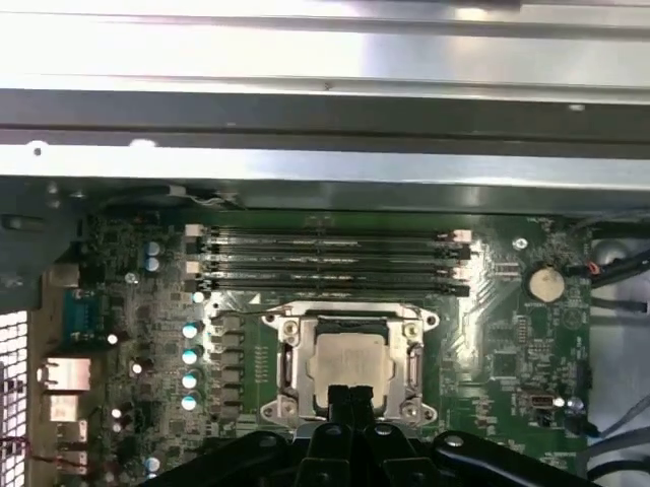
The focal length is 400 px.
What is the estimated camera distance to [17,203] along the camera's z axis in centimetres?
15.1

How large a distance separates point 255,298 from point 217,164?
0.513 feet

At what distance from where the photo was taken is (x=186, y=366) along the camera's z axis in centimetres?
23.5

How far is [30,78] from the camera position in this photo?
0.844 feet

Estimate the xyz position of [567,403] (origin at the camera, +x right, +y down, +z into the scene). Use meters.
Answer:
(0.145, 0.092, 0.237)

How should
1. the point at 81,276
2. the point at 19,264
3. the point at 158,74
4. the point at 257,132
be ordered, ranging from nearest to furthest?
the point at 257,132, the point at 19,264, the point at 81,276, the point at 158,74

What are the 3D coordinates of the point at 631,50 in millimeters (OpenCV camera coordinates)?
(202, -130, 262)

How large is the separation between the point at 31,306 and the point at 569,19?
0.362 meters

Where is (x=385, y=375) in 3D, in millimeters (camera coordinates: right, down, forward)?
(36, 73, 229)

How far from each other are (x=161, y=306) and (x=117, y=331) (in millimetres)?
28

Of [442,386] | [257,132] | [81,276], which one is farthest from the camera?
[442,386]

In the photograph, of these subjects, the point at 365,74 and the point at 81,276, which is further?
the point at 365,74

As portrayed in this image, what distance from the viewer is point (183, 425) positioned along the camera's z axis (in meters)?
0.235

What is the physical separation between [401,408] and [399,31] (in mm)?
237

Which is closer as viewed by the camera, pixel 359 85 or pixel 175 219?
pixel 175 219

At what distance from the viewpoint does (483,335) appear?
0.777ft

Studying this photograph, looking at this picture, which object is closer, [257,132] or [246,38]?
[257,132]

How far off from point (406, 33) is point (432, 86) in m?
0.038

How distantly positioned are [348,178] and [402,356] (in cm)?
16.6

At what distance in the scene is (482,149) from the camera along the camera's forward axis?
8.8cm

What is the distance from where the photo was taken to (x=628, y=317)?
0.252 metres

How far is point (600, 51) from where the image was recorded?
0.861 feet

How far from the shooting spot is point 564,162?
88mm
